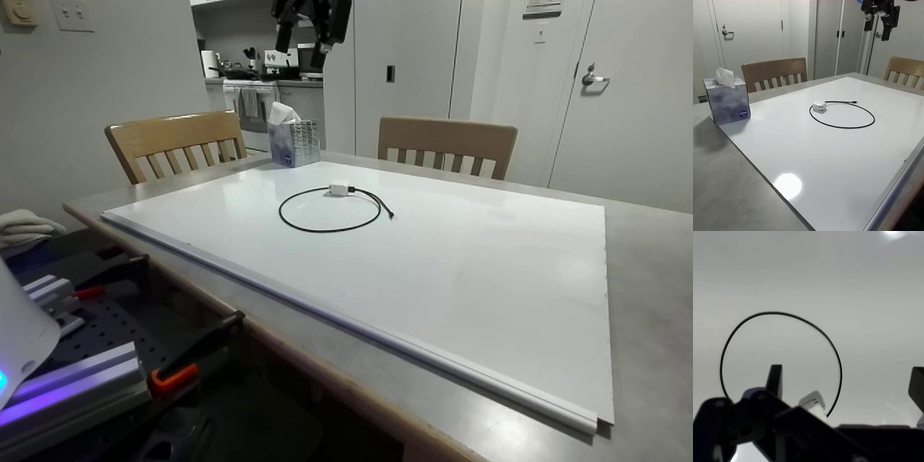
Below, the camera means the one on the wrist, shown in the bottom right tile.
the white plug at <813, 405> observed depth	45 cm.
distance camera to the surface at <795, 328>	44 cm.
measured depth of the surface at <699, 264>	38 cm.
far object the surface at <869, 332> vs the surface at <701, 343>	The surface at <869, 332>.
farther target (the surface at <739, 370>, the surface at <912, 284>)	The surface at <912, 284>.
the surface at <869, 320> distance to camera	49 cm.
